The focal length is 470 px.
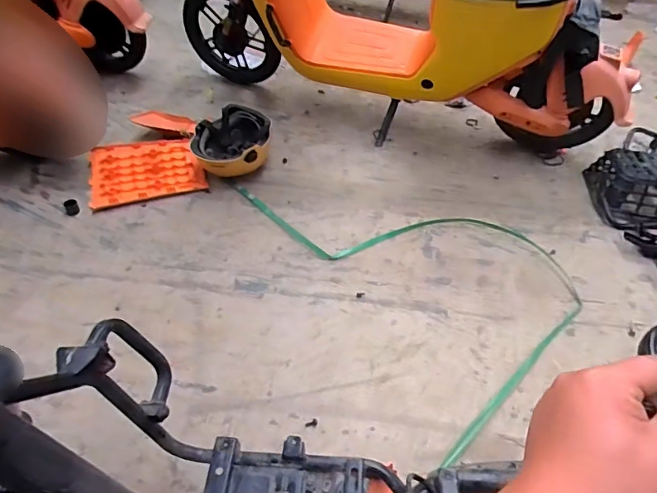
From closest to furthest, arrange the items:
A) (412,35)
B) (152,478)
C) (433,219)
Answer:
(152,478) < (433,219) < (412,35)

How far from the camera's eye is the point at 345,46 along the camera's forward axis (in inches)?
61.92

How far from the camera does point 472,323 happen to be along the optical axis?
115.7cm

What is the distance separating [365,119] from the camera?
70.83 inches

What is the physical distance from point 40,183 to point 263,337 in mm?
951

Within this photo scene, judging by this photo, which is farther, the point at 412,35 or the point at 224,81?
the point at 224,81

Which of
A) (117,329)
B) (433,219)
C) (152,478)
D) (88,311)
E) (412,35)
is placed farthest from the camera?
(412,35)

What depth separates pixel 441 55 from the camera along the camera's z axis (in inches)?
58.41

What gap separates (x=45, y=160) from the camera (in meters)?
1.503

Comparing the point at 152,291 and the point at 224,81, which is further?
the point at 224,81

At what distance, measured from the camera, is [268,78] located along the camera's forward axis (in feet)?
6.317

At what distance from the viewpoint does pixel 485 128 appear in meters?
1.795

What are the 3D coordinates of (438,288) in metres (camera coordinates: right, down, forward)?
(0.284, 0.108, 1.227)

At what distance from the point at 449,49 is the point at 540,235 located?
0.636m

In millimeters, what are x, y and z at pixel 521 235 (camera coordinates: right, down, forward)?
(567, -33, 1390)

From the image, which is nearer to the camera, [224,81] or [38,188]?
[38,188]

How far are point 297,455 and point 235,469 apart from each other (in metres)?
0.084

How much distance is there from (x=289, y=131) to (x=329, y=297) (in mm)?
745

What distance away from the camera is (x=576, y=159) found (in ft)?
5.561

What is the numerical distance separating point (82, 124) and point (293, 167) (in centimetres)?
64.9

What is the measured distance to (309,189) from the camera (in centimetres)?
148.1

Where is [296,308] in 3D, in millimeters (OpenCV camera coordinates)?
(-79, 151, 1167)

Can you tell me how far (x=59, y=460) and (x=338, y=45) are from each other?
1.456m
